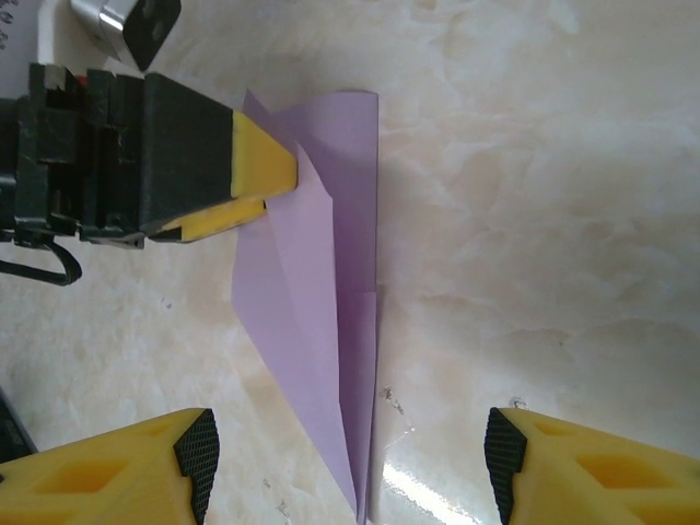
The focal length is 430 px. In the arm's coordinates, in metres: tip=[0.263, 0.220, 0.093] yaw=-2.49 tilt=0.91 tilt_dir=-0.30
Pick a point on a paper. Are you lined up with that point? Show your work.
Paper: at (304, 270)
Spot straight below the gripper: (486, 407)
Gap right in the picture ~ -0.078 m
Gap up in the picture ~ 0.061 m
Picture right, in the arm's axes = (cos(yaw), sin(yaw)) = (cos(-2.49), sin(-2.49)) = (-0.795, -0.606)
Picture up, in the arm's axes = (-sin(yaw), cos(yaw)) = (0.606, -0.795)
Move = gap right * picture right + gap up * picture up = -0.078 * (-0.795, -0.606) + 0.061 * (0.606, -0.795) = (0.099, -0.001) m
Target = tip + move = (0.263, 0.220) + (0.099, -0.001) = (0.362, 0.219) m
Length of the move = sqrt(0.099**2 + (-0.001)**2) = 0.099 m
Lined up (within 0.02 m)? 0.099 >= 0.02, so no
